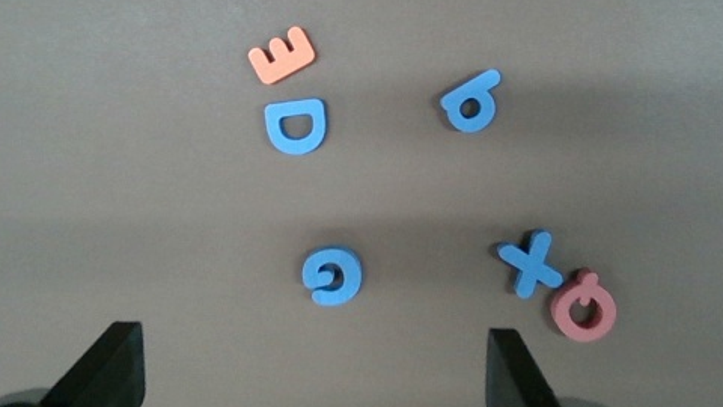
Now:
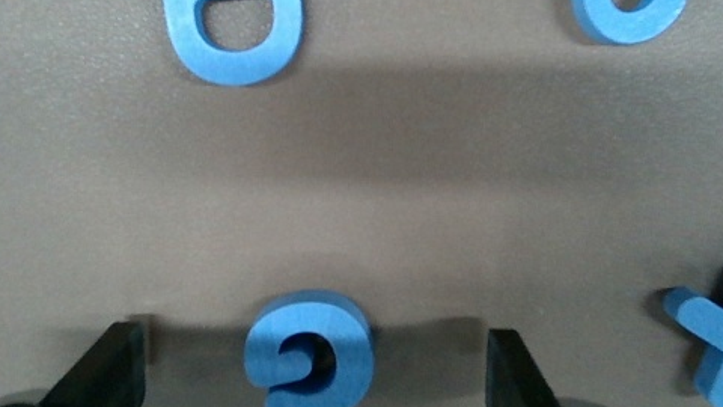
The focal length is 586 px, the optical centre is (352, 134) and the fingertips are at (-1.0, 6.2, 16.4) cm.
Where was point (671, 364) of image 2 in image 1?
[502, 278]
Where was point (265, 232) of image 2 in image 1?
[311, 218]
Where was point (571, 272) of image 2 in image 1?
[453, 236]
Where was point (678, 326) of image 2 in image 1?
[501, 259]
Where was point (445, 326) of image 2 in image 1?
[395, 260]
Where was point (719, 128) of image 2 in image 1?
[516, 168]
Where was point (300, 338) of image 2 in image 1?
[327, 266]
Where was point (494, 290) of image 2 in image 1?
[417, 244]
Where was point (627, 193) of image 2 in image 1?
[477, 199]
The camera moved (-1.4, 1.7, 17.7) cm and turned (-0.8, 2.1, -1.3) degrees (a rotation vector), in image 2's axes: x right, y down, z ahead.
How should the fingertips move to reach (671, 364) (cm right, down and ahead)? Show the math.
In image 1: (502, 278)
Lens distortion: small
Corrected for the turn = (502, 278) rotated by (0.8, -2.1, 1.3) degrees = (476, 271)
Shift in x = 476 - 671 = -195 px
Pixels from centre = 476 - 352 = 124 px
Depth = (focal length × move right - pixels from centre × move ahead) / shift = (586 × (-1.4) - 124 × 17.7) / (-195) = (-820.4 - 2194.8) / (-195) = -3015.2 / (-195) = 15.5 cm
Right of the camera = (x - centre x) × depth / focal length = (671 - 352) × 15.5 / 586 = 8.4 cm
Down from the camera = (y - centre y) × depth / focal length = (364 - 134) × 15.5 / 586 = 6.1 cm
Offset = (right, down, depth) - fingertips = (8.4, 6.1, 15.5) - (-1.0, 6.2, 16.4) = (9.4, -0.1, -0.9) cm
Between the fingers? no
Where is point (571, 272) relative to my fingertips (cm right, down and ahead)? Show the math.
In image 1: (453, 236)
Lens distortion: small
Corrected for the turn = (453, 236) rotated by (0.8, -2.1, 1.3) degrees = (429, 229)
Shift in x = 429 - 571 = -142 px
Pixels from centre = 429 - 352 = 77 px
Depth = (focal length × move right - pixels from centre × move ahead) / shift = (586 × (-1.4) - 77 × 17.7) / (-142) = (-820.4 - 1362.9) / (-142) = -2183.3 / (-142) = 15.4 cm
Right of the camera = (x - centre x) × depth / focal length = (571 - 352) × 15.4 / 586 = 5.8 cm
Down from the camera = (y - centre y) × depth / focal length = (272 - 134) × 15.4 / 586 = 3.6 cm
Offset = (right, down, depth) - fingertips = (5.8, 3.6, 15.4) - (-1.0, 6.2, 16.4) = (6.8, -2.6, -1.0) cm
Between the fingers? no
